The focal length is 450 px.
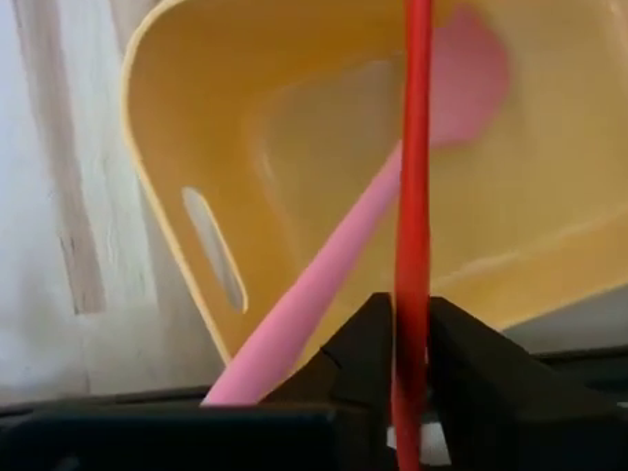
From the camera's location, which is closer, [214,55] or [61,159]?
[214,55]

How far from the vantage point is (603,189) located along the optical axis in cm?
19.2

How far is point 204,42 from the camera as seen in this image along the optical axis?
0.150 meters

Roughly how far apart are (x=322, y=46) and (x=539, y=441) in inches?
6.75

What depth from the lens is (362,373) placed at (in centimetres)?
6.6

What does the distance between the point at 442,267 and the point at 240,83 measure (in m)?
0.122

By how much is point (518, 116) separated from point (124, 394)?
241 mm

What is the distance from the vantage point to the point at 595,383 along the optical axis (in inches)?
7.66

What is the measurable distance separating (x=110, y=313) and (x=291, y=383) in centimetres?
20.0

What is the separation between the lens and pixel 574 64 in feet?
0.616

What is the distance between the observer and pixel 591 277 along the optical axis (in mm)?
174

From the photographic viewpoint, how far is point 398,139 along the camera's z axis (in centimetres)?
20.2

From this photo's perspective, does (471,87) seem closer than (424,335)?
No

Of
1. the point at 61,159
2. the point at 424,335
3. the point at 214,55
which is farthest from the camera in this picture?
the point at 61,159

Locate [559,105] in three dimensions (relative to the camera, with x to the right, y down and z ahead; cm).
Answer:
(11.2, -6.0, 19.1)

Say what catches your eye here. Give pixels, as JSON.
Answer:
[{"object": "pink spatula", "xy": [338, 265]}]

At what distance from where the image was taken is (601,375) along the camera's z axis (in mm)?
195

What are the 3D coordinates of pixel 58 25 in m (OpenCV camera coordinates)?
(-0.116, -0.097, 0.219)
